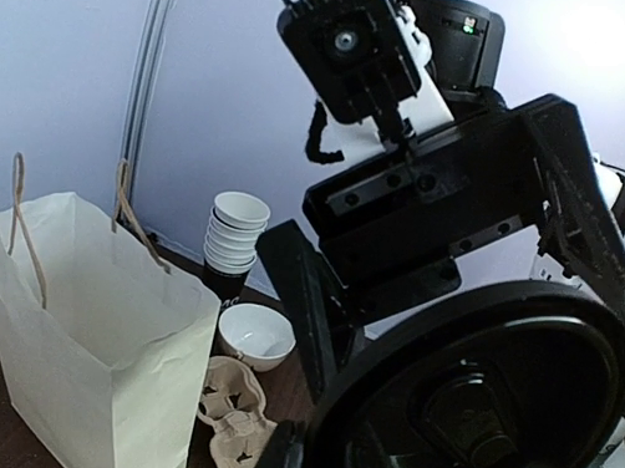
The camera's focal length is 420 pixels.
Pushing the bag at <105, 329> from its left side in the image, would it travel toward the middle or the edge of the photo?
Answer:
The middle
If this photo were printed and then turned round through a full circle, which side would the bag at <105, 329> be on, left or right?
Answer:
Left
